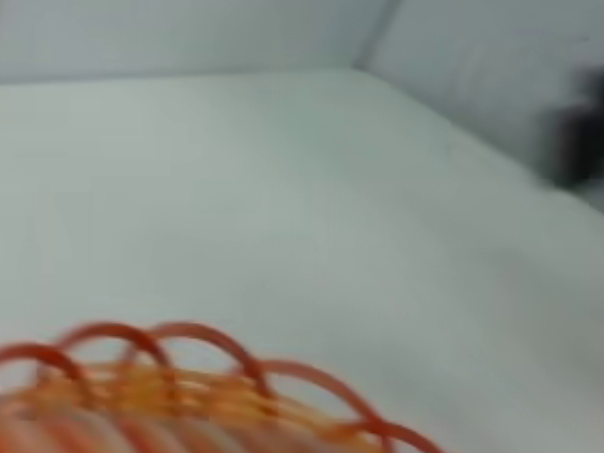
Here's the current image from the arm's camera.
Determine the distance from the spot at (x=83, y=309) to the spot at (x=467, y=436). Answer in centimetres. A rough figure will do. 14 centimetres
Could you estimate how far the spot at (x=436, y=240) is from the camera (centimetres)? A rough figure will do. 63 centimetres
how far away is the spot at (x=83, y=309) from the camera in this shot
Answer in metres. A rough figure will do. 0.42 metres
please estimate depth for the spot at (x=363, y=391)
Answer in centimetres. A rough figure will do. 46 centimetres
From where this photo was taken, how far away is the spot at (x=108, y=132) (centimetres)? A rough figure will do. 56 centimetres
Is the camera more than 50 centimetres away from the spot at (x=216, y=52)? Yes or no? yes
